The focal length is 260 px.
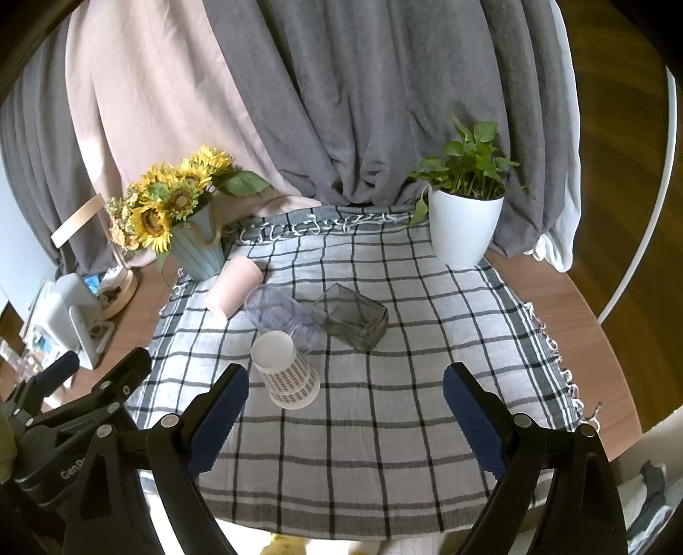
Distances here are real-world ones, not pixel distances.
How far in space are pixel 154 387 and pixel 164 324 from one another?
0.491 feet

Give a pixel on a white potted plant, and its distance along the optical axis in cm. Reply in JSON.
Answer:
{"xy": [463, 233], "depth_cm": 41.0}

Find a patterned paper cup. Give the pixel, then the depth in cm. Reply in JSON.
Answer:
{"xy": [285, 370], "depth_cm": 26.9}

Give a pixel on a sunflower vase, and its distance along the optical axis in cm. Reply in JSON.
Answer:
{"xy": [199, 248], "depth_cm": 47.5}

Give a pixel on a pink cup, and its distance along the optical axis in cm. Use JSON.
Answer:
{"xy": [233, 285], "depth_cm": 42.6}

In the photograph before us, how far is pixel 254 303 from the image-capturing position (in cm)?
37.8

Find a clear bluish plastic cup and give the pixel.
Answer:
(282, 318)

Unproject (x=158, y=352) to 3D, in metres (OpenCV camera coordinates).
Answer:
(-0.350, 0.112, 0.395)

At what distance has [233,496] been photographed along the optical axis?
0.228 metres

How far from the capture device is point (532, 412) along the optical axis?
0.842 ft

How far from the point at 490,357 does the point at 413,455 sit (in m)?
0.178

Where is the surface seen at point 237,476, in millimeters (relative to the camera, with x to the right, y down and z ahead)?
(-133, 227, 249)

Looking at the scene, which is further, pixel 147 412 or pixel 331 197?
pixel 331 197

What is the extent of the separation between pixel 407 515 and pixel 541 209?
532 millimetres

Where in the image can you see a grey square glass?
(352, 316)

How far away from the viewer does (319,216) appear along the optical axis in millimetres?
605

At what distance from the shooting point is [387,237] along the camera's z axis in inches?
22.14

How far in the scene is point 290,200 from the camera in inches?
24.69

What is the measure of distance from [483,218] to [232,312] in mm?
456

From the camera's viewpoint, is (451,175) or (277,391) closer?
(277,391)

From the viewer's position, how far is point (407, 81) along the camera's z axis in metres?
0.387

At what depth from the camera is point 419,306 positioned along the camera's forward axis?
418 millimetres

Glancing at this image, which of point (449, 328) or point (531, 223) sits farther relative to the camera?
point (531, 223)
